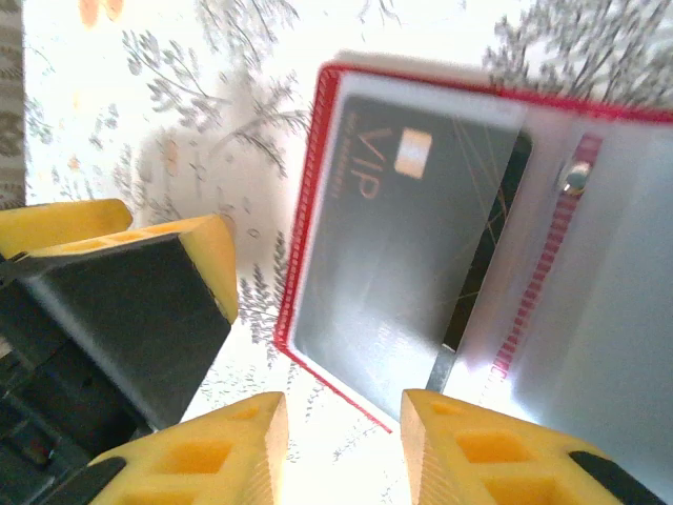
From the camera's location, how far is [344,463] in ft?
0.50

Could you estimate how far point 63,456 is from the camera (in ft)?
0.34

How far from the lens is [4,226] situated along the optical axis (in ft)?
0.58

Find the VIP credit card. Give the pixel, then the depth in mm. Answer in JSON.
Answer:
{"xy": [410, 242], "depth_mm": 122}

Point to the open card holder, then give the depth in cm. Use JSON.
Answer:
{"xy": [303, 210], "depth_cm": 15.0}

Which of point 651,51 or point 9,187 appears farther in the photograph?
point 9,187

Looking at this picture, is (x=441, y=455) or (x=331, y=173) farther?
(x=331, y=173)

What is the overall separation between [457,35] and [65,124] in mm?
311

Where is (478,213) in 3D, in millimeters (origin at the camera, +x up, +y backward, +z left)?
(10, -108, -37)

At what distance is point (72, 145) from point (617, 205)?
0.34 meters

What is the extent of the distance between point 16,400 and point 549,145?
0.455 feet

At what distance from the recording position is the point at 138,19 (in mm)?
215

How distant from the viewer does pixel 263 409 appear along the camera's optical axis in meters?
0.08

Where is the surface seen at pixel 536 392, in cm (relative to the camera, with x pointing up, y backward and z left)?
(-3.6, -10.3, -5.0)

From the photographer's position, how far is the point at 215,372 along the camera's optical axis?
20.4cm

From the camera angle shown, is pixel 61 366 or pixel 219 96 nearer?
pixel 61 366

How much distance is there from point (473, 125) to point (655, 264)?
52 mm

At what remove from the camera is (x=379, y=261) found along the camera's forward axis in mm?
130

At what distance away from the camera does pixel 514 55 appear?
98 millimetres
